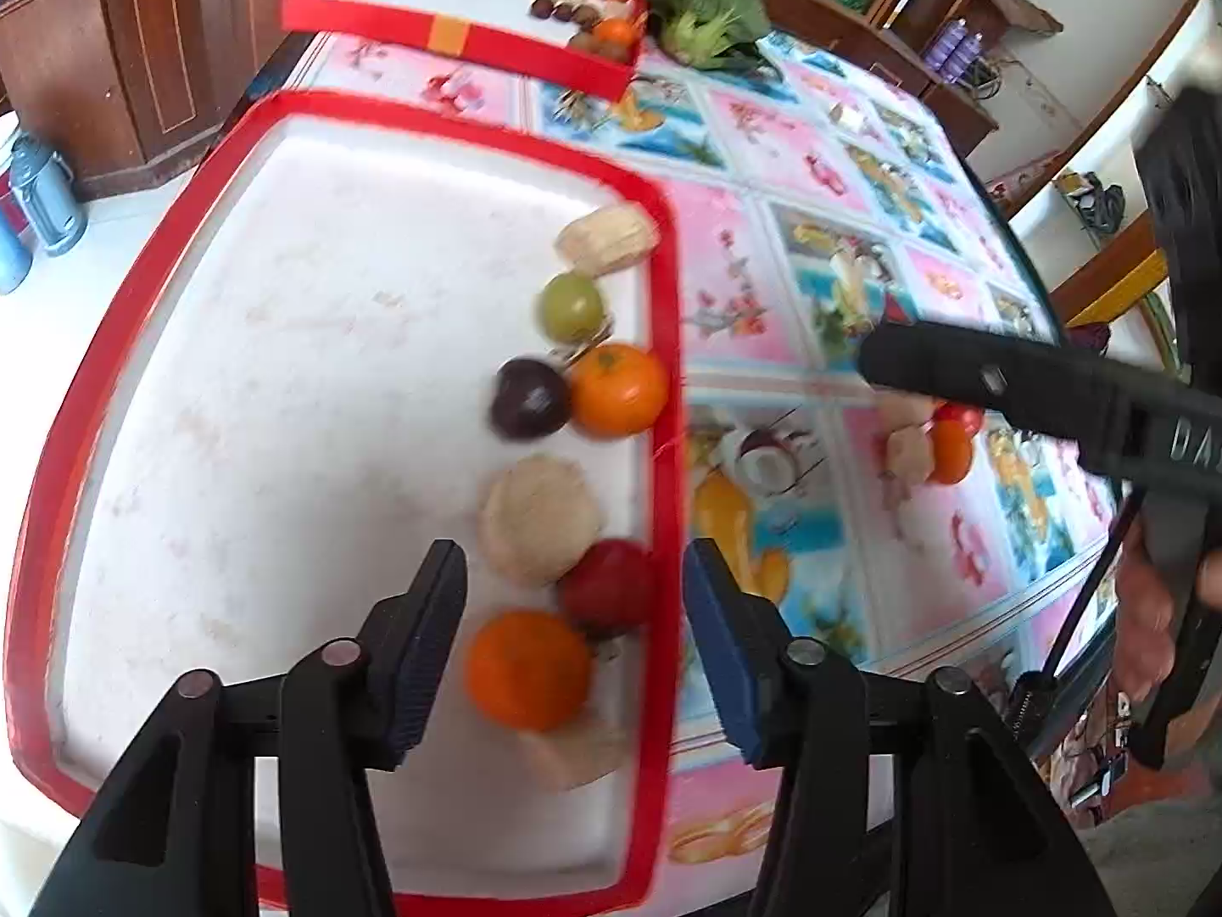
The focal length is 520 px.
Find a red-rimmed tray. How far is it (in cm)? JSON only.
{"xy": [219, 489], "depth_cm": 14.2}
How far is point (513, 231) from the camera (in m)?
0.227
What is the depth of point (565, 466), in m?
0.157
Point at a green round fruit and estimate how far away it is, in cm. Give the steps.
Location: (572, 312)
Opposite edges: (571, 271), (571, 343)
Apparent span = 343 - 271 = 72 px
Real span ≈ 2.8 cm
Distance from the camera = focal length × real span / apparent span = 520 × 2.8 / 72 = 20.2 cm
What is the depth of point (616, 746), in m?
0.131
